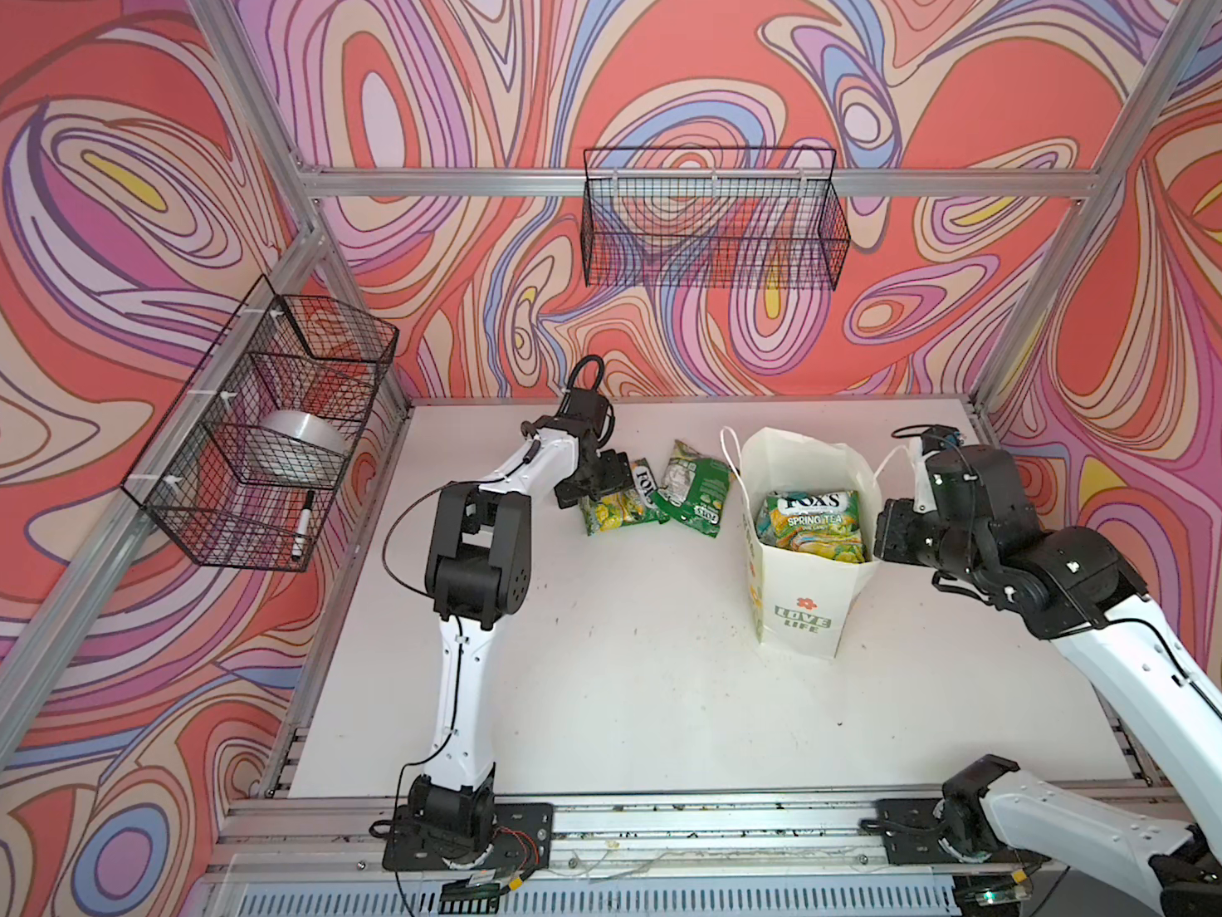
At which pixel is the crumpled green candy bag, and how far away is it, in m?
(694, 492), 1.045 m
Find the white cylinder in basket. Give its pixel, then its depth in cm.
(290, 436), 69.9 cm
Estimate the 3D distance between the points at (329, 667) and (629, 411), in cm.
68.2
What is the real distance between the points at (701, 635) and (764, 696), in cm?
12.5
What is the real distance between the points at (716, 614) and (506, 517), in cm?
44.6
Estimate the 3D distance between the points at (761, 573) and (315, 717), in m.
0.646
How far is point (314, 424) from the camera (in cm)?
74.8
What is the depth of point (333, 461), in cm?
73.4
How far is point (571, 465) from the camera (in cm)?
79.3
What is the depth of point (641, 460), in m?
1.118
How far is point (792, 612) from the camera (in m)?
0.805
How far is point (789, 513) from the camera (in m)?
0.813
